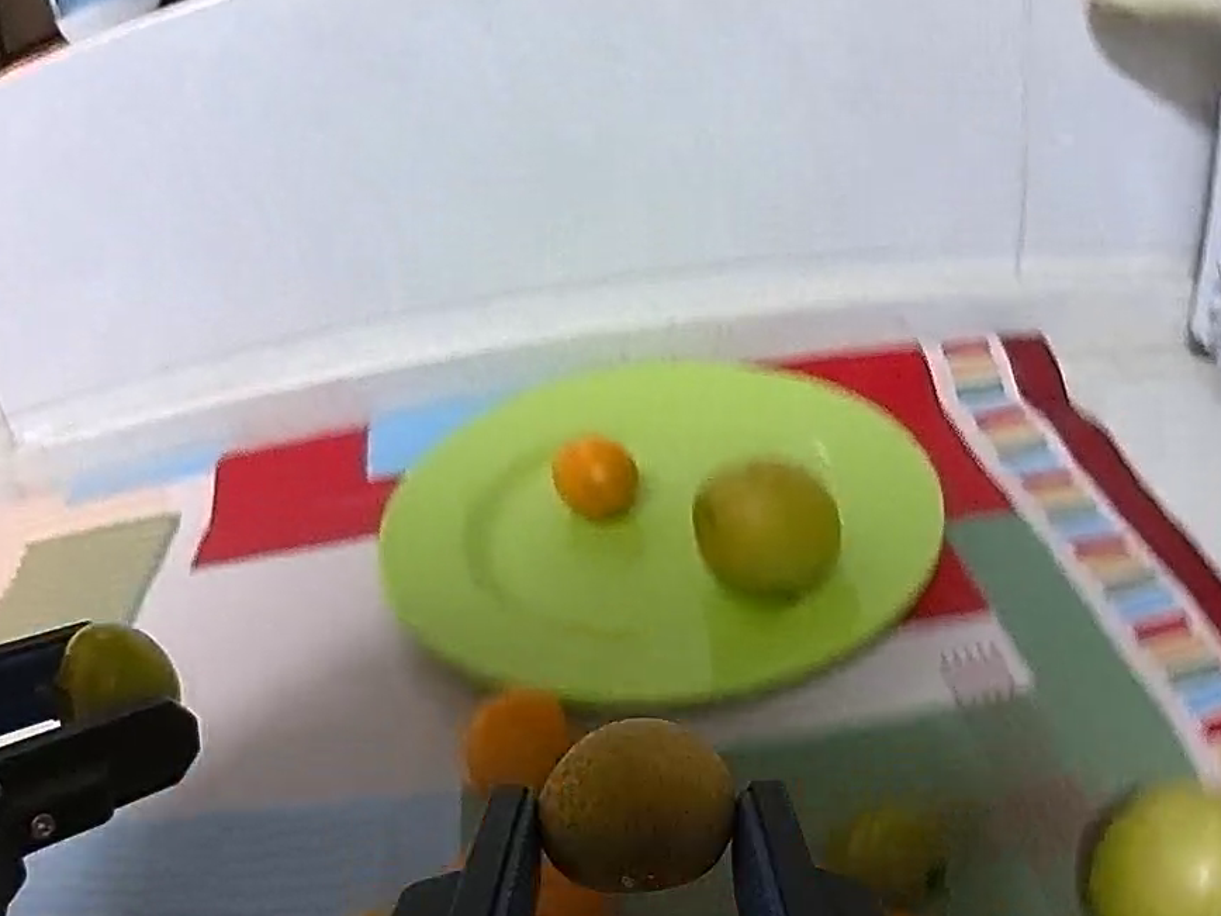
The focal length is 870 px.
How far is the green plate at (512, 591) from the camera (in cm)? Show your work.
Actual size ~ 21.6 cm
Edge pixels: (377, 536), (943, 536)
Size in the image = 943 - 377 = 566 px
Distance from the camera = focal length * actual size / size in the image = 870 * 21.6 / 566 = 33.2 cm
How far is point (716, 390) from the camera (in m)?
0.402
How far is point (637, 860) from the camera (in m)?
0.107
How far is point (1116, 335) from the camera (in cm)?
44.0
